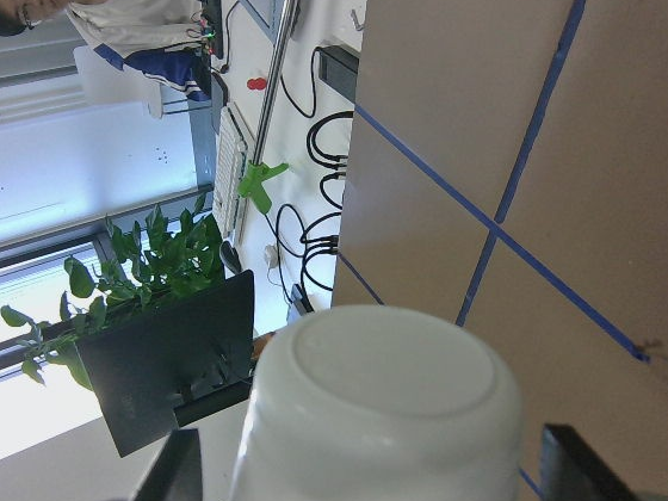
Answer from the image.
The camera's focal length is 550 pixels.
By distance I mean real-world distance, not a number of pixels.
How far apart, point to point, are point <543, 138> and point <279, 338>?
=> 366 mm
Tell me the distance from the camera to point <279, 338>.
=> 131 mm
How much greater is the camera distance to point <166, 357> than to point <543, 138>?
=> 585 mm
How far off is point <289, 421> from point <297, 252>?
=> 1038 mm
